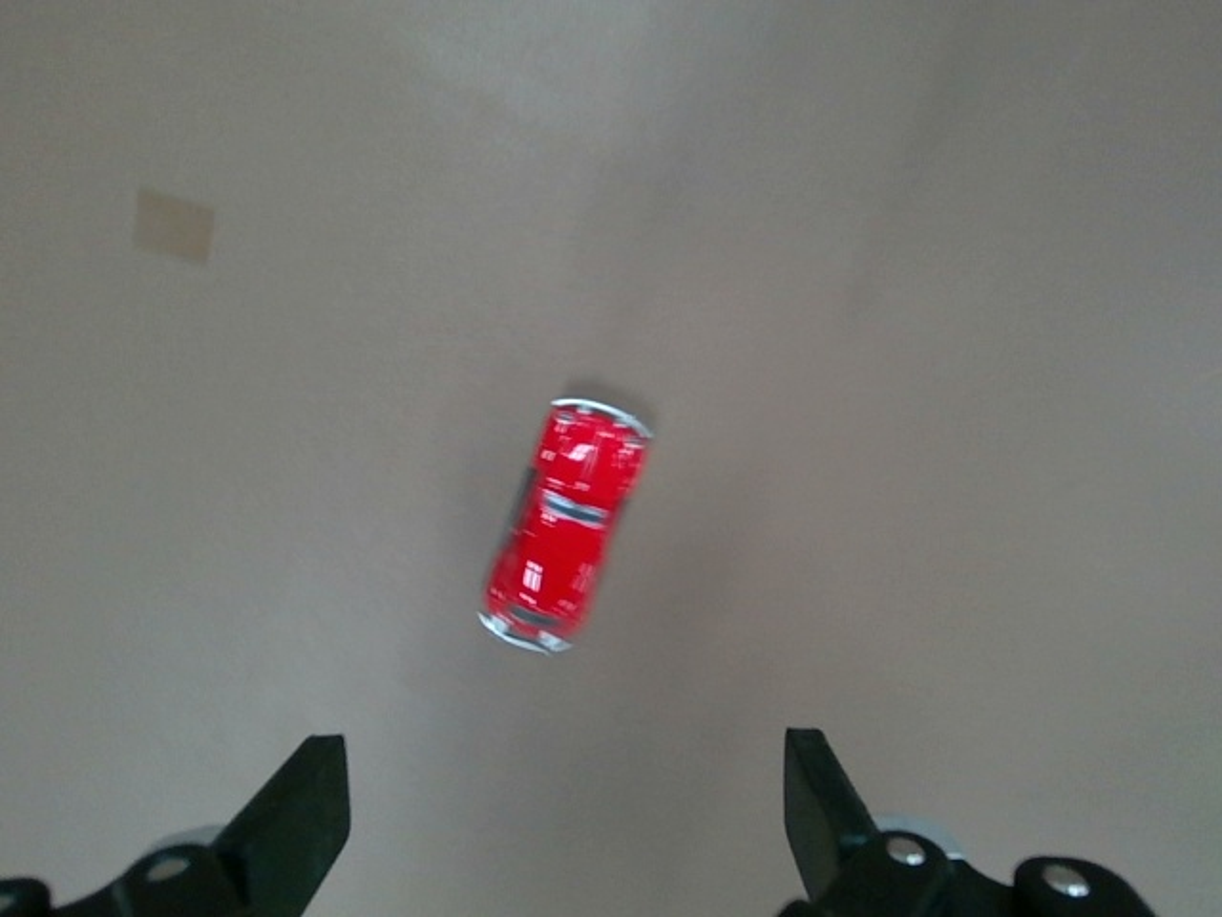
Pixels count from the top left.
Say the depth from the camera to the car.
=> 308 mm
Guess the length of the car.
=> 116 mm
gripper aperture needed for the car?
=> 42 mm
